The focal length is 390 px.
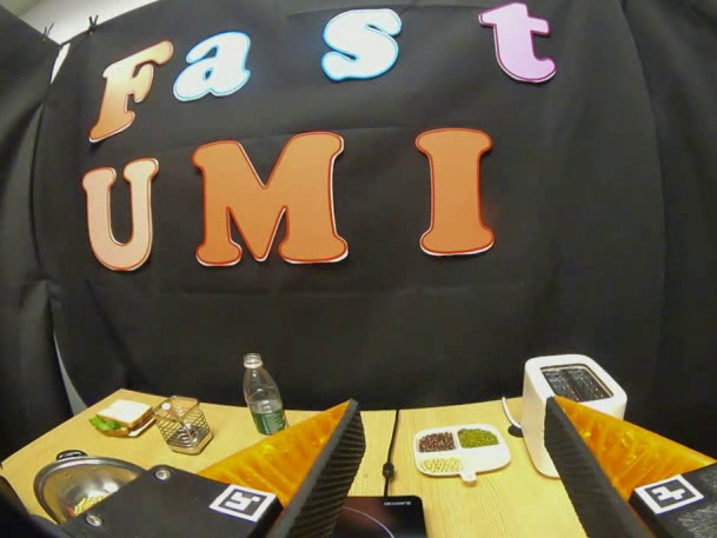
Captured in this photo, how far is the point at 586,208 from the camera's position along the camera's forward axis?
0.758 meters

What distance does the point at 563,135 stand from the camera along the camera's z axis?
0.744 m

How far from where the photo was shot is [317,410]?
887 millimetres

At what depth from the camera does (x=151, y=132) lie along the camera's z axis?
33.18 inches

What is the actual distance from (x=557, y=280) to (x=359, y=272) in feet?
1.507

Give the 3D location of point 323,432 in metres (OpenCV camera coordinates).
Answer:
(-0.017, 0.071, 0.133)

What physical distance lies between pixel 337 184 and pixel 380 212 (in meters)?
0.120

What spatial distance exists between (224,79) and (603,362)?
50.66 inches

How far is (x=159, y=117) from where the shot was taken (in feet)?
2.744

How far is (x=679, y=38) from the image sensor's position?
50.9 centimetres

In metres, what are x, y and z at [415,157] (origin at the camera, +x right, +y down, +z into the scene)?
(0.118, -0.279, 0.790)

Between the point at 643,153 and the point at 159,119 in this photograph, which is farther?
the point at 159,119

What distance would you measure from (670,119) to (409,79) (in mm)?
687

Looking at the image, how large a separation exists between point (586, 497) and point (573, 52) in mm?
1067

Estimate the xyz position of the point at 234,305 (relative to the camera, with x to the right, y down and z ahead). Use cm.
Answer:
(-30.1, 10.1, 87.3)

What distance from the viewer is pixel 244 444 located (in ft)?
2.196

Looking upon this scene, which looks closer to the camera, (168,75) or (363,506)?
(363,506)

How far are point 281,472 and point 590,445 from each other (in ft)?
0.328

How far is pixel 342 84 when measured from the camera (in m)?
0.783

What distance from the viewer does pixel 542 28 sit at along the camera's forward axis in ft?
2.313

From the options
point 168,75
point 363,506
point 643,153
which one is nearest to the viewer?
point 363,506

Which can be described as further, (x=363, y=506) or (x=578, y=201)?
(x=578, y=201)

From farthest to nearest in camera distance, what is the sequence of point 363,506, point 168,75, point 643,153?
point 168,75, point 643,153, point 363,506
